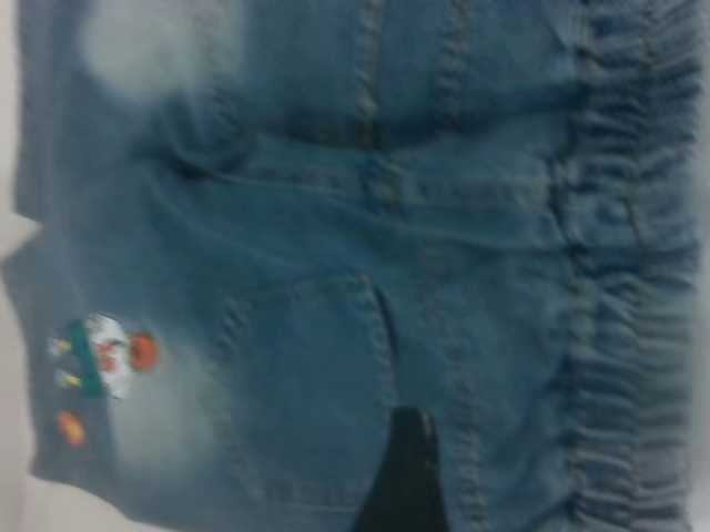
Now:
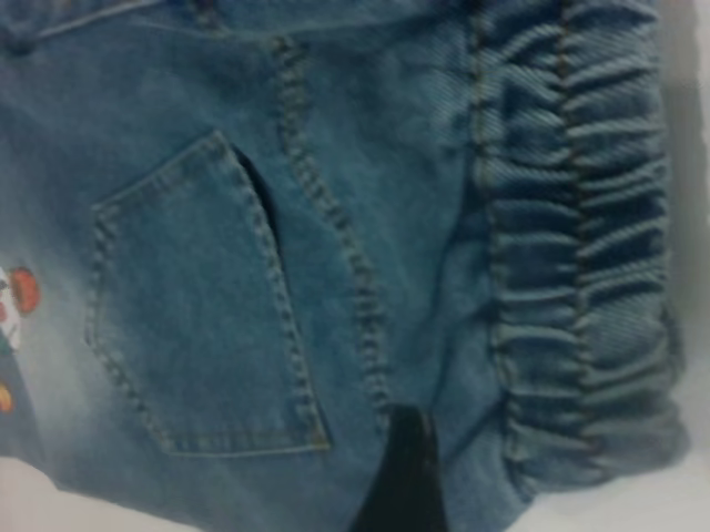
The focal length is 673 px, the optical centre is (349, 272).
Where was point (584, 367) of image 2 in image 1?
[634, 485]
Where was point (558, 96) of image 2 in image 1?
[633, 318]
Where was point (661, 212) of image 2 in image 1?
[691, 401]
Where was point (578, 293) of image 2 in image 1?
[635, 438]
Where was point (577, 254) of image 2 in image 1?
[637, 414]
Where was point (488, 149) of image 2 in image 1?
[582, 338]
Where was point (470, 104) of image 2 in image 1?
[572, 308]
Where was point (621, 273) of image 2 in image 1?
[663, 431]
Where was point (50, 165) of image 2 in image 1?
[195, 262]
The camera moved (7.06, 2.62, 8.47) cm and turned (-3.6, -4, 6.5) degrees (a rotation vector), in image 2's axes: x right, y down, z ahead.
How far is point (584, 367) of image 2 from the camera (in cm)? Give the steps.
Same point in image 1: (634, 485)
Lens distortion: small
With the camera's turn undone = (634, 485) rotated by (3.6, 4, -6.5) degrees = (706, 409)
Shift in x = 706 - 584 = 122 px
Pixels from centre = 706 - 349 = 357 px
Depth = (focal length * move right - pixels from centre * move ahead) / shift = (673 * 7.06 - 357 * 8.47) / 122 = (4751.38 - 3023.79) / 122 = 1727.59 / 122 = 14.2 cm
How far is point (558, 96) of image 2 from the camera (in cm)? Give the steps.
Same point in image 1: (633, 318)
Lens distortion: small
With the camera's turn undone = (633, 318) rotated by (3.6, 4, -6.5) degrees = (691, 240)
Shift in y = 240 - 96 = 144 px
Pixels from centre = 240 - 272 = -32 px
Depth = (focal length * move down - pixels from centre * move ahead) / shift = (673 * 2.62 - (-32) * 8.47) / 144 = (1763.26 - (-271.04)) / 144 = 2034.3 / 144 = 14.1 cm
